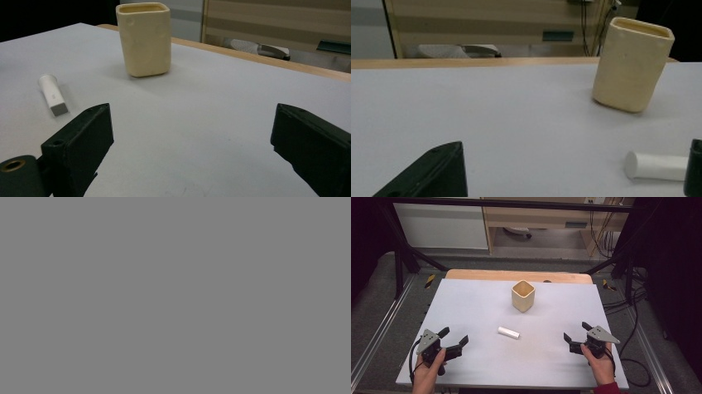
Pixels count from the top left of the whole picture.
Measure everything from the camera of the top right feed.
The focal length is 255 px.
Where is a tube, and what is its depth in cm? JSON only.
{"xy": [656, 167], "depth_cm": 24.7}
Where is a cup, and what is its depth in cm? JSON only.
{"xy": [632, 64], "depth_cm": 32.3}
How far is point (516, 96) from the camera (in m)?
0.36
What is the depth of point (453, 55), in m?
1.74
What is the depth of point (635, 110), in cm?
36.0
